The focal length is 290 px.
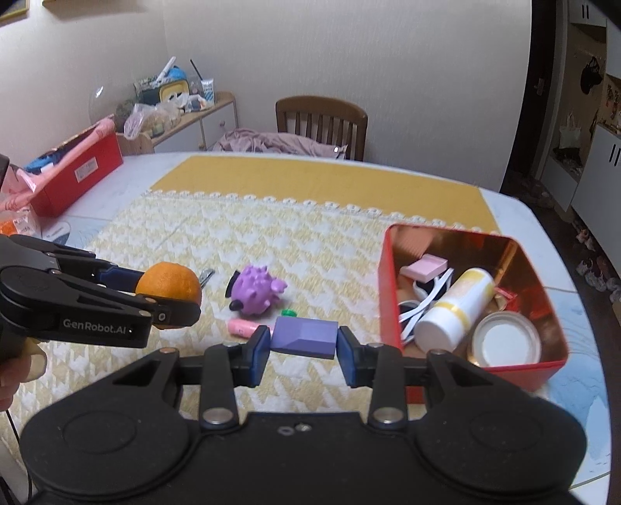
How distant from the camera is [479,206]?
1.525 feet

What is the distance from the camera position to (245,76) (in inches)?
42.27

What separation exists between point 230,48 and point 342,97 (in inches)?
21.81

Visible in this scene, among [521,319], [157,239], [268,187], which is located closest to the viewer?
[521,319]

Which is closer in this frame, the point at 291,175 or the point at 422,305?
the point at 422,305

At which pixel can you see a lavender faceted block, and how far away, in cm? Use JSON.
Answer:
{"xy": [304, 336], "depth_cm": 14.0}

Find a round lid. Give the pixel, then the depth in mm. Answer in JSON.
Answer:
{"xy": [507, 341], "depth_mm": 225}

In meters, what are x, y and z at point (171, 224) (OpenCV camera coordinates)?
(-0.220, -0.068, 0.438)

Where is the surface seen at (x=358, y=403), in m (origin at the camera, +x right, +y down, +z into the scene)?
(0.047, 0.122, 0.233)

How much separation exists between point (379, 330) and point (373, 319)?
0.047ft

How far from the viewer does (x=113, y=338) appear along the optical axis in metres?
0.116

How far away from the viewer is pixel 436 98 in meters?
0.959

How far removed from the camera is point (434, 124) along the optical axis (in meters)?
1.041

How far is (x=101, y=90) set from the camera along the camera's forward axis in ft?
2.291

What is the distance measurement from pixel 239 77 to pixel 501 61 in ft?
3.768

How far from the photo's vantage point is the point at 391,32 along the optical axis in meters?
0.819

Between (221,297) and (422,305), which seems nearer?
(422,305)

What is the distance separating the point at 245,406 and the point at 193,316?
3.93 inches

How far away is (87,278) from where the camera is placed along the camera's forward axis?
0.570ft
